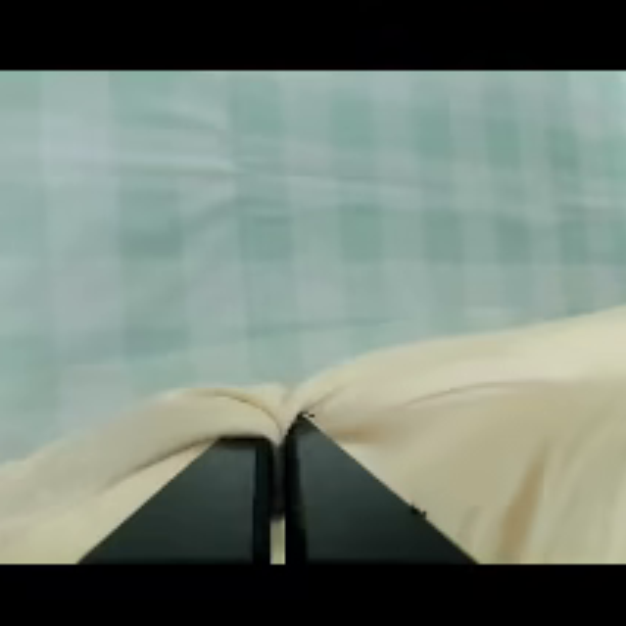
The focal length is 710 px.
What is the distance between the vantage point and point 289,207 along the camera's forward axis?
0.471 metres

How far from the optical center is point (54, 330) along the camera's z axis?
37.7 centimetres

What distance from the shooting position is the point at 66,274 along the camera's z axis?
386mm

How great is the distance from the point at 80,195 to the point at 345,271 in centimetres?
18.4

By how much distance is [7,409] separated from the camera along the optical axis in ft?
1.175

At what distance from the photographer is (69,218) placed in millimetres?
391

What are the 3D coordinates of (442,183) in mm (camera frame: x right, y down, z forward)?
(99, -100, 550)

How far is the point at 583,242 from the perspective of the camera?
635 millimetres

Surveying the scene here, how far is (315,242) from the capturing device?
0.479 metres

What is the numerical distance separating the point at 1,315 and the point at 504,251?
386 mm

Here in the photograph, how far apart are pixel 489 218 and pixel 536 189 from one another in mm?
68

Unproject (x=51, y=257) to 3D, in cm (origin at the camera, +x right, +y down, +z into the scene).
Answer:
(-14.3, -3.1, 38.3)

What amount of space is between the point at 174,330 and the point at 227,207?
8.8cm

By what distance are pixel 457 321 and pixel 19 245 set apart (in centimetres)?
31.7

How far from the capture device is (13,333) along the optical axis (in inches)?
14.40

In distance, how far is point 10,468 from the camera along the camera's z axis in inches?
13.92

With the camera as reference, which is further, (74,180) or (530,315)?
(530,315)

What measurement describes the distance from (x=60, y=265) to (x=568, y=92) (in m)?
0.492

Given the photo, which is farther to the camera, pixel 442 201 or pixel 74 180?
pixel 442 201

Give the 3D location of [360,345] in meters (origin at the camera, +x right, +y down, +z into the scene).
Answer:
(0.032, 0.022, 0.488)

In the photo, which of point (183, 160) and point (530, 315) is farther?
point (530, 315)
